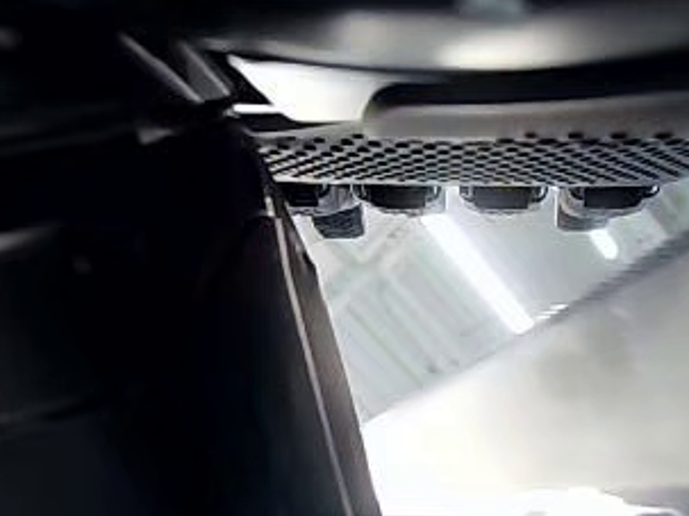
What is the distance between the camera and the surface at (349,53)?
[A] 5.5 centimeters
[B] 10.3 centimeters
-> A
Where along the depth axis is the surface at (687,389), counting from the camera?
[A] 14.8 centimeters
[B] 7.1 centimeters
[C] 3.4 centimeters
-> B
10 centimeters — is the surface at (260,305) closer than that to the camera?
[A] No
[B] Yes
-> B
